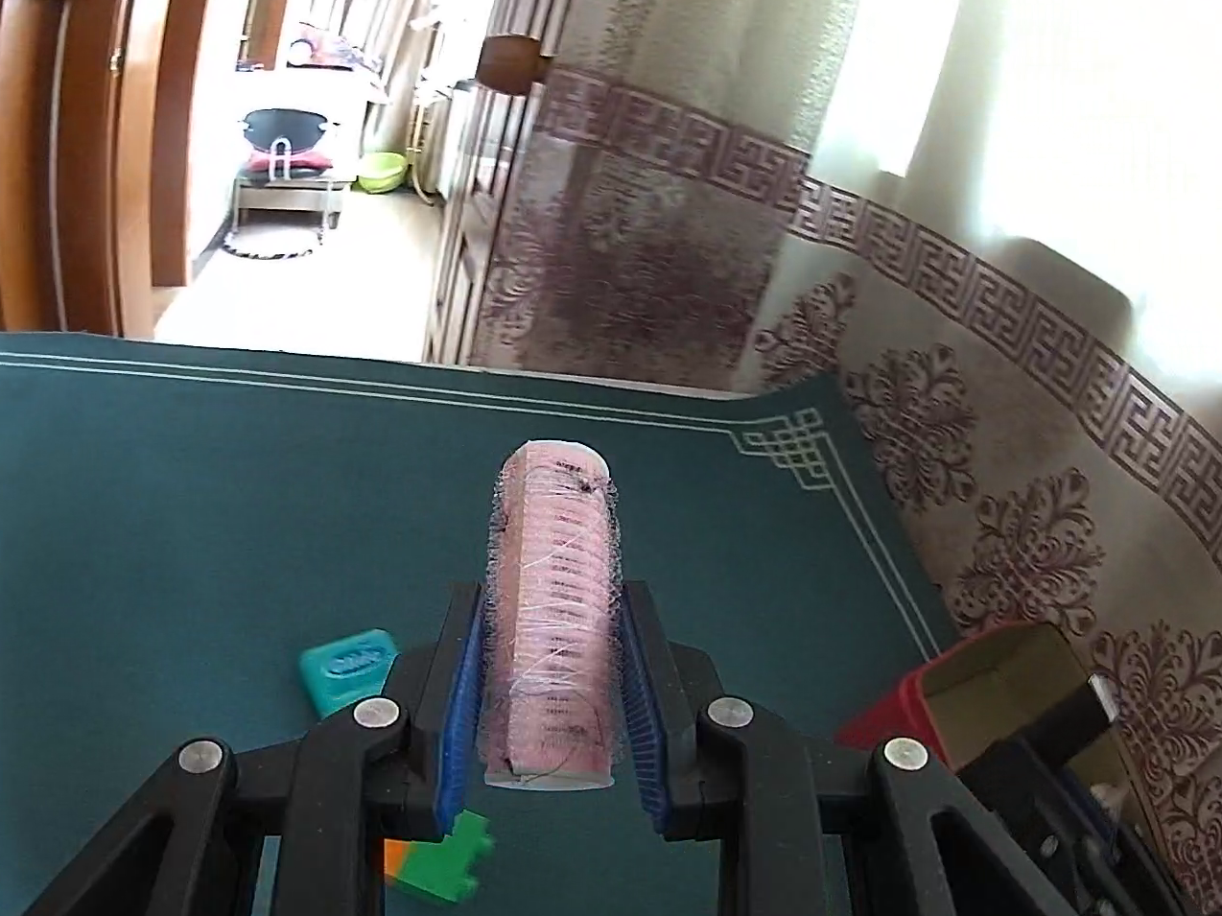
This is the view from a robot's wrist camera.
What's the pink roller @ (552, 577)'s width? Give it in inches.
0.9 inches

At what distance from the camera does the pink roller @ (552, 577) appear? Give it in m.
0.106 metres

